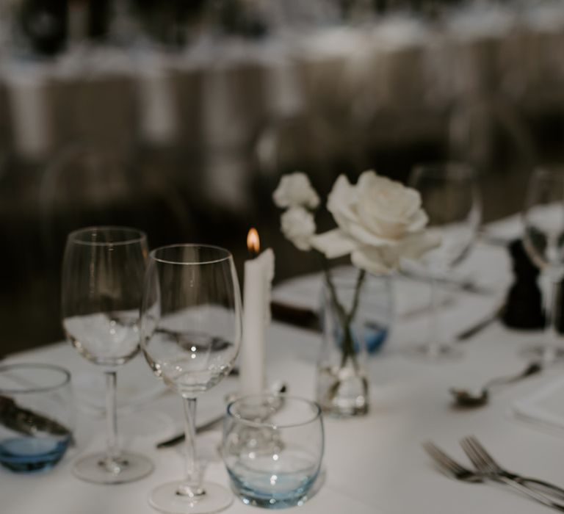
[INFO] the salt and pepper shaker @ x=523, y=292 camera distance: 1.66 metres
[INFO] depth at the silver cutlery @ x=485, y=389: 1.43 metres
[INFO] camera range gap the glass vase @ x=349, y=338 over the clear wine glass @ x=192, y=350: 0.20 metres
